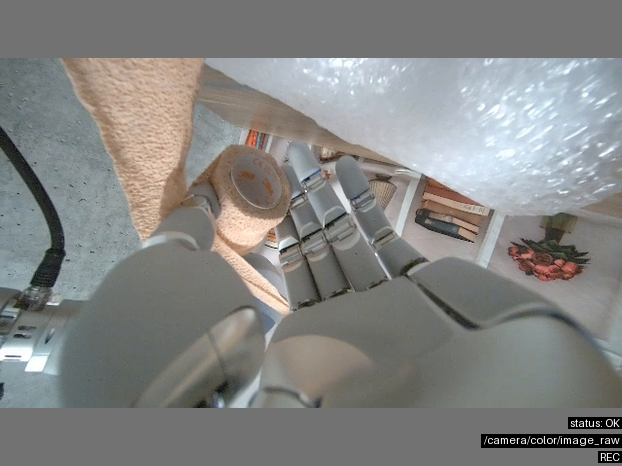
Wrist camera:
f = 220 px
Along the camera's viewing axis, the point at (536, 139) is 10.5 centimetres out.
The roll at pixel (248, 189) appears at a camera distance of 11.1 centimetres.
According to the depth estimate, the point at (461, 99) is 10.2 centimetres from the camera.
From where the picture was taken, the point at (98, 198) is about 66.5 centimetres away.
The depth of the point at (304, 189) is 12.5 centimetres.
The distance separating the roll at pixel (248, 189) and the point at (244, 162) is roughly 1.3 centimetres.
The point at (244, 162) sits 11.2 centimetres from the camera.
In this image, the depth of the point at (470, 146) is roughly 11.8 centimetres.
